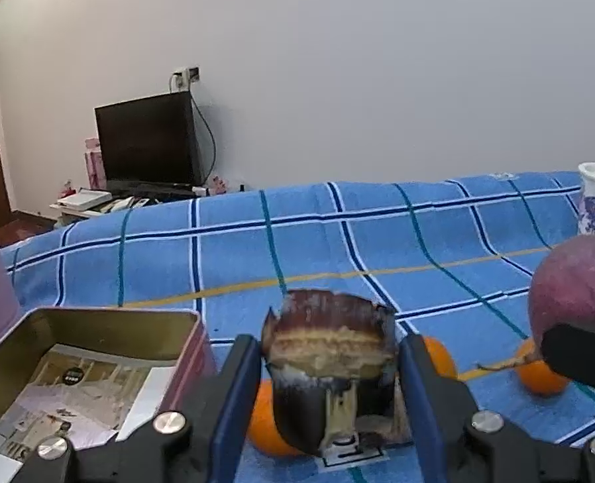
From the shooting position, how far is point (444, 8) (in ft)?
3.774

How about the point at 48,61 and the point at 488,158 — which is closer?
the point at 488,158

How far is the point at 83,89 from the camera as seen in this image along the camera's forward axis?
226.0cm

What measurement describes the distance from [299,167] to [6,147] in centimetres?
344.2

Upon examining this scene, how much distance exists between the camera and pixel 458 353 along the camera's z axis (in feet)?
0.840

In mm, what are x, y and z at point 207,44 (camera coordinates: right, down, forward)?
(-426, -900, 1676)

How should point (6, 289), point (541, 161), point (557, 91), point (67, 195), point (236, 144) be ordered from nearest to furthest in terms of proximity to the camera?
point (6, 289) → point (557, 91) → point (541, 161) → point (236, 144) → point (67, 195)

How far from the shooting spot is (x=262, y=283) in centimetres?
36.5

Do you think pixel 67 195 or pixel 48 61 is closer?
pixel 67 195

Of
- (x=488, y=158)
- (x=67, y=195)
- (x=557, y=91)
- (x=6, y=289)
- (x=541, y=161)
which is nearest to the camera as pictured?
(x=6, y=289)

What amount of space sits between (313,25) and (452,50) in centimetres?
54.4

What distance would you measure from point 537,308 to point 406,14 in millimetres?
1412

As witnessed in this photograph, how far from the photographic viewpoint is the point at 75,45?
2.193m

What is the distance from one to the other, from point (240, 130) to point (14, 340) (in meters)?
1.607

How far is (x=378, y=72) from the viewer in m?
1.350

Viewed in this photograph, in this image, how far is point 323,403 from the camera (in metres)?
0.099

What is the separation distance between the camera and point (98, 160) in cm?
219.7

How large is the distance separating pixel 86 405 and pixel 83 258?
202 millimetres

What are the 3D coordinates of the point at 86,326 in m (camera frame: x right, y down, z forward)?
(-0.158, 0.062, 0.267)

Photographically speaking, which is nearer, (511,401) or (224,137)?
(511,401)

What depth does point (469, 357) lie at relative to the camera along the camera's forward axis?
0.249 metres

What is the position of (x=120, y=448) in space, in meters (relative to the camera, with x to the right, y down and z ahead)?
(-0.039, 0.044, 0.073)

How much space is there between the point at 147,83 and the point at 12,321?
193.9 centimetres
